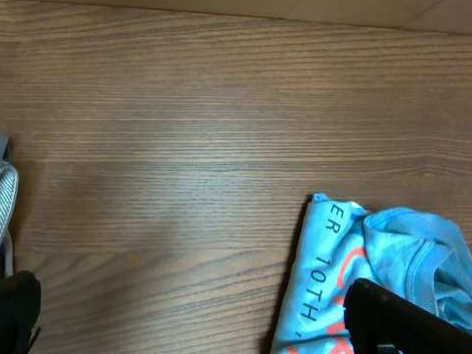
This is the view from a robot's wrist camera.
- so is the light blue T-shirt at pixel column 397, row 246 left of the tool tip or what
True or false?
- false
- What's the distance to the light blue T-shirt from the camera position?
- 29.6 centimeters
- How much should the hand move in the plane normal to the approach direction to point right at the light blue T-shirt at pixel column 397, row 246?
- 18.8 centimeters to the right / 11.6 centimeters down
